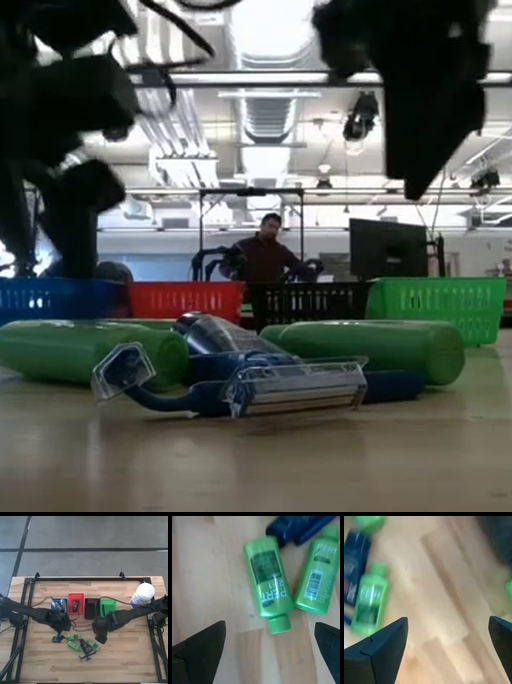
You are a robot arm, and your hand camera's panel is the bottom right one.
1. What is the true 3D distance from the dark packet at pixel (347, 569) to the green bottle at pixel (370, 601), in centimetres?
5.5 centimetres
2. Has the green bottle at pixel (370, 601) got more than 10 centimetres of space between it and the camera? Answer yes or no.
yes
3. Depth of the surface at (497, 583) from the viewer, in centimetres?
21.3 centimetres
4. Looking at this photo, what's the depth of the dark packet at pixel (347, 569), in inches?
8.3 inches
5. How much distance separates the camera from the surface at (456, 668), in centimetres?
23.2 centimetres
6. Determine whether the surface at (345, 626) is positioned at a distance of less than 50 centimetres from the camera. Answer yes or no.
yes
